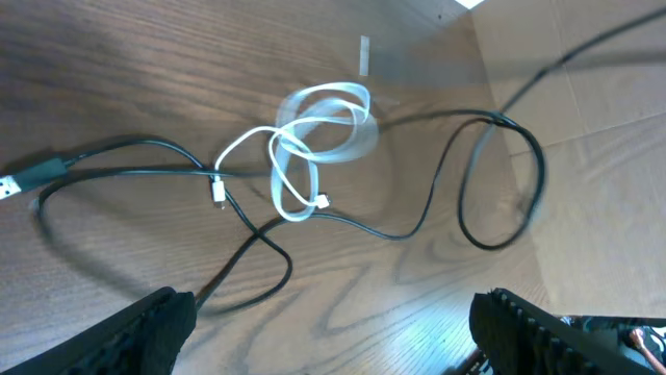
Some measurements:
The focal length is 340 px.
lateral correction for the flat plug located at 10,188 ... left
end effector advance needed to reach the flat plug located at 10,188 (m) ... 0.12
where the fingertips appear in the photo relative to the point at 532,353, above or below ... above
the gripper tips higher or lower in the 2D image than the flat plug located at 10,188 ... lower
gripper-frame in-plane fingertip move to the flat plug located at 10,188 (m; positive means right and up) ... [-0.20, -0.02]
